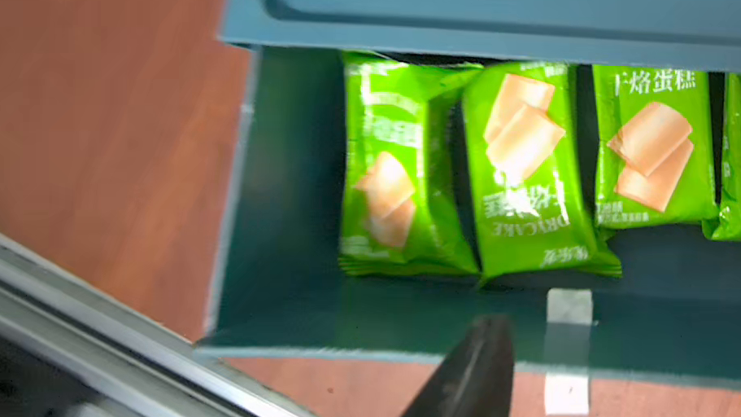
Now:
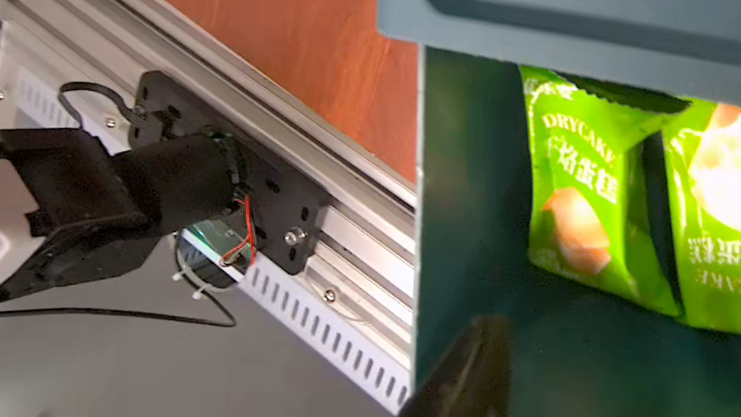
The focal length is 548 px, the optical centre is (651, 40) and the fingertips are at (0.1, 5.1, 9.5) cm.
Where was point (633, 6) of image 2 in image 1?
[428, 6]
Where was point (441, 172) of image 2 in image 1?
[264, 170]
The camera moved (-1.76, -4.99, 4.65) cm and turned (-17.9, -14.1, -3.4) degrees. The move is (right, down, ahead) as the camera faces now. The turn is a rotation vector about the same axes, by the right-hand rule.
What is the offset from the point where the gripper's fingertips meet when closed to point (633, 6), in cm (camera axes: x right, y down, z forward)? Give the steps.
Match in image 1: (428, 6)
Lens distortion: small
With the camera's turn undone = (428, 6) rotated by (17.9, 14.1, 3.4) degrees = (572, -177)
Shift in y = -177 - 6 = -183 px
Pixels from centre = -177 - 40 = -217 px
Depth = (focal length × move down - pixels from centre × move ahead) / shift = (548 × (-4.99) - (-217) × 4.65) / (-183) = (-2734.52 - (-1009.05)) / (-183) = -1725.47 / (-183) = 9.4 cm
Right of the camera = (x - centre x) × depth / focal length = (633 - 651) × 9.4 / 548 = -0.3 cm
Down from the camera = (y - centre y) × depth / focal length = (6 - 40) × 9.4 / 548 = -0.6 cm
From the fingertips = (right, down, depth) - fingertips = (-0.3, -0.6, 9.4) - (0.1, 5.1, 9.5) = (-0.4, -5.7, -0.1) cm
Would closing now pinch that exact spot? no
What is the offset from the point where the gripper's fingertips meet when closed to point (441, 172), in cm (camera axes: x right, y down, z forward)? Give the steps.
Match in image 1: (264, 170)
Lens distortion: small
With the camera's turn undone = (264, 170) rotated by (17.9, 14.1, 3.4) degrees = (443, -26)
Shift in y = -26 - 172 = -198 px
Pixels from centre = -26 - 40 = -66 px
Depth = (focal length × move down - pixels from centre × move ahead) / shift = (548 × (-4.99) - (-66) × 4.65) / (-198) = (-2734.52 - (-306.9)) / (-198) = -2427.62 / (-198) = 12.3 cm
Right of the camera ≈ -4.7 cm
Down from the camera ≈ 2.7 cm
From the fingertips = (right, down, depth) - fingertips = (-4.7, 2.7, 12.3) - (0.1, 5.1, 9.5) = (-4.8, -2.4, 2.8) cm
Would closing now pinch that exact spot? no
